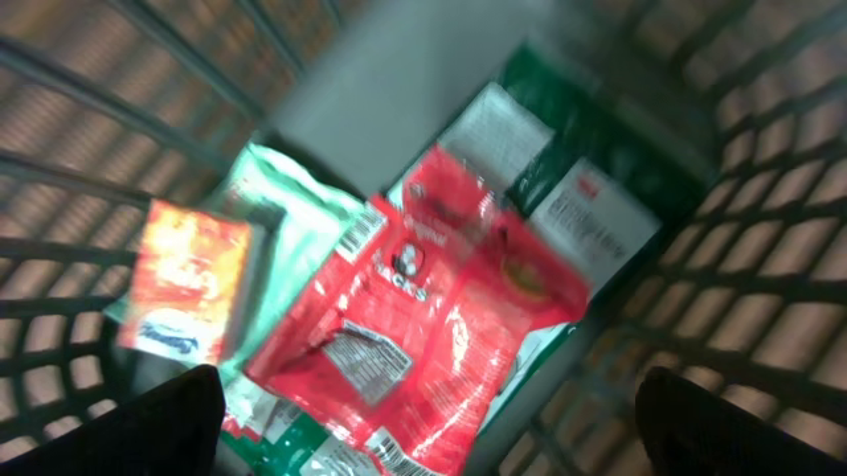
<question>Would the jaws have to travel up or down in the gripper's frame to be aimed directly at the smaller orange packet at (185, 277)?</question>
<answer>down</answer>
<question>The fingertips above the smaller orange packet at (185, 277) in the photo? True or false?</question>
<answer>False</answer>
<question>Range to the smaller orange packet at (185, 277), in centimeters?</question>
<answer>21.1</answer>
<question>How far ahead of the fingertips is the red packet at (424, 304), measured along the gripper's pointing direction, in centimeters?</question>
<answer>12.2</answer>
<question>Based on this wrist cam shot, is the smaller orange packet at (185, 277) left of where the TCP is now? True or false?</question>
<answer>True</answer>
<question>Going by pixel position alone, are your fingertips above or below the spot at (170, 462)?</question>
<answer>Above</answer>
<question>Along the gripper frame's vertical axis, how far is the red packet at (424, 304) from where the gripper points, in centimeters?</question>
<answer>6.2 down</answer>
